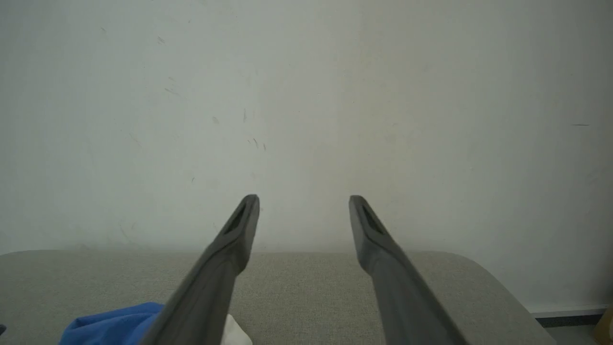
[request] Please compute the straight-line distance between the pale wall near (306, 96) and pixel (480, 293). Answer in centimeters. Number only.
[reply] 43.8
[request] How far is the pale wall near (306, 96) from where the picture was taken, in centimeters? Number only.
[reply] 45.8
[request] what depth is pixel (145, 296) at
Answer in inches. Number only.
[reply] 13.9
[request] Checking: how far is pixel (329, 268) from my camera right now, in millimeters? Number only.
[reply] 404
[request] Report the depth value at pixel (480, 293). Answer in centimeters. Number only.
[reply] 35.3
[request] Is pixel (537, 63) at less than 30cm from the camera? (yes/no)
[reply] no
